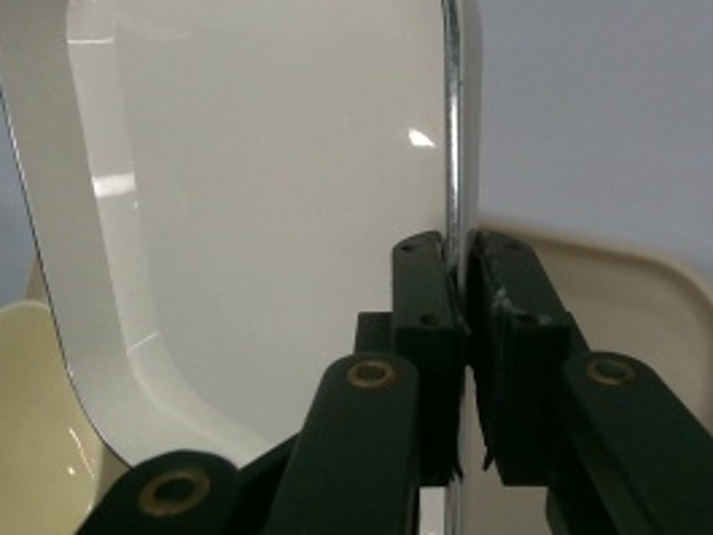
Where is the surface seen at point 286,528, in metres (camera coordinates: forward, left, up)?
(0.051, 0.006, -0.023)

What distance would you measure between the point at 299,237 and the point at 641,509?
0.351ft

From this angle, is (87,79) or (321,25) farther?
(87,79)

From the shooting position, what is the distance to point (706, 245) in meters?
0.18

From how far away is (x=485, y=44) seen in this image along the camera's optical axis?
23.5 centimetres

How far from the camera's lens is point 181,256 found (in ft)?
0.59

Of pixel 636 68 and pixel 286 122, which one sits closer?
pixel 286 122

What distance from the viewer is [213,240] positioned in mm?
171

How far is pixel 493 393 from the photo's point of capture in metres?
0.08

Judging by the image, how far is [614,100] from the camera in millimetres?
202

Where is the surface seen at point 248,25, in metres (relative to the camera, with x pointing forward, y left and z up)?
(0.139, 0.025, 0.056)

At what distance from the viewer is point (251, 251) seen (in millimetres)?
163

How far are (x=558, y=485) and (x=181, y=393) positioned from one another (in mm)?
149

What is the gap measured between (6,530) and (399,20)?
0.30 metres

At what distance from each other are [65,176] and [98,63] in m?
0.04

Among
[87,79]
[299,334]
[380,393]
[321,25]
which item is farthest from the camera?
[87,79]

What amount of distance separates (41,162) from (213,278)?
2.90 inches

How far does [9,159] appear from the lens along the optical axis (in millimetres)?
446

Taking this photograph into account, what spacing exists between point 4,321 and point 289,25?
0.750 ft

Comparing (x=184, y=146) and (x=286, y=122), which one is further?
(x=184, y=146)

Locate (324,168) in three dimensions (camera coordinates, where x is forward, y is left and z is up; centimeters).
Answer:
(13.3, 0.7, 2.2)

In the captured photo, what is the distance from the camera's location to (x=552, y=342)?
0.07 meters

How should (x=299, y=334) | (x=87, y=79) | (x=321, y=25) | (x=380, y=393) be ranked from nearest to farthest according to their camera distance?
(x=380, y=393) → (x=321, y=25) → (x=299, y=334) → (x=87, y=79)
